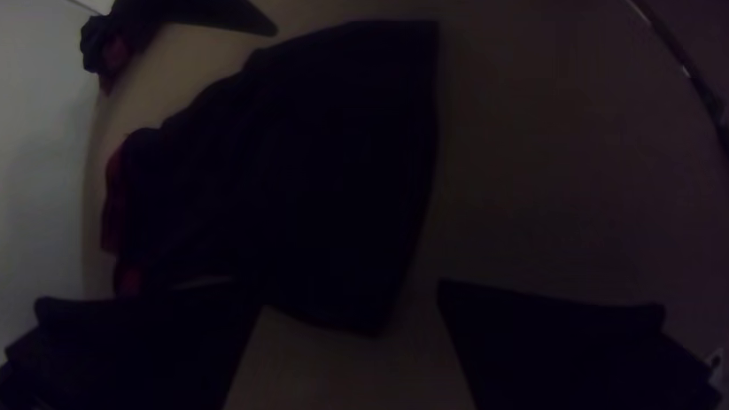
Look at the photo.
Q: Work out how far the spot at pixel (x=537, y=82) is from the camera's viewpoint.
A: 0.140 metres
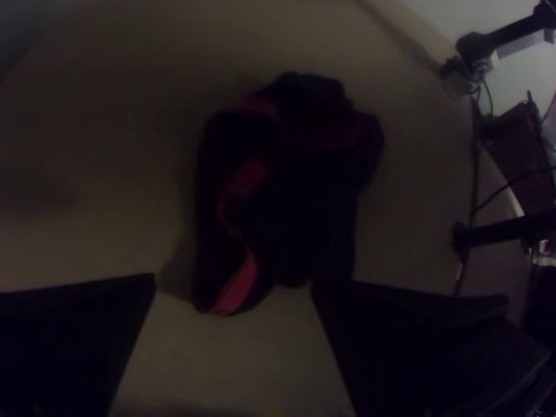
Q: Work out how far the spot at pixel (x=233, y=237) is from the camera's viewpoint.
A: 0.228 metres
